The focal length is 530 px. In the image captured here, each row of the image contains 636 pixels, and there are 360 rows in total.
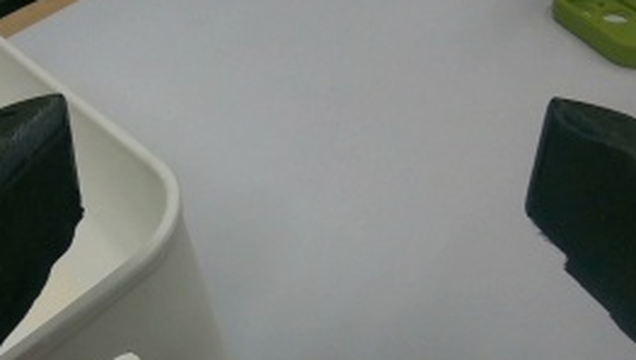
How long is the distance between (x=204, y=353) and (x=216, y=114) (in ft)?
0.570

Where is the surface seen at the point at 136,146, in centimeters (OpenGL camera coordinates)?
(-4.5, 0.8, -12.7)

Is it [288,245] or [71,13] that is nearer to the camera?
[288,245]

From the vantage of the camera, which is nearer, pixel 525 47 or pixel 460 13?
pixel 525 47

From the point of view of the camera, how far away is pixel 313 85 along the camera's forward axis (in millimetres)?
302

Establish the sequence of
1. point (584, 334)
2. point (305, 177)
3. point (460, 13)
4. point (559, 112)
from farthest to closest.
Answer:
1. point (460, 13)
2. point (305, 177)
3. point (584, 334)
4. point (559, 112)

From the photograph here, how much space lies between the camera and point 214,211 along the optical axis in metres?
0.240

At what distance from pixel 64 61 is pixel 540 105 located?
30.8 cm

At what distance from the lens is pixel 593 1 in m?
0.329

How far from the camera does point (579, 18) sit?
0.994ft

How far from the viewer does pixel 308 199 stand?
0.239 m

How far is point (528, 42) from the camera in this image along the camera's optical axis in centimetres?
31.0

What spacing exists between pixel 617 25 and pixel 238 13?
240mm

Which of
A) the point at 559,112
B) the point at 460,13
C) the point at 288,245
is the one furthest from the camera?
the point at 460,13

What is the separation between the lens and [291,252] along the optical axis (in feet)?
0.719

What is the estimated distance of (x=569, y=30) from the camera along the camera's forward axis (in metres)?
0.313

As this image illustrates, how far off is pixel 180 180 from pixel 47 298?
0.264 ft

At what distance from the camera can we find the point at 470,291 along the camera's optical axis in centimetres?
20.0

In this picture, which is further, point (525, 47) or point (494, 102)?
point (525, 47)

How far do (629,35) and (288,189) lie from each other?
211 mm

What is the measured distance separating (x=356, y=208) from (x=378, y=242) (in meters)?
0.021

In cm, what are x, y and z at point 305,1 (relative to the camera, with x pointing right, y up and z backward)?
(-0.9, 13.2, -37.9)

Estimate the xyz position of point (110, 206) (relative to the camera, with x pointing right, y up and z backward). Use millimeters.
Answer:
(-74, -10, -182)
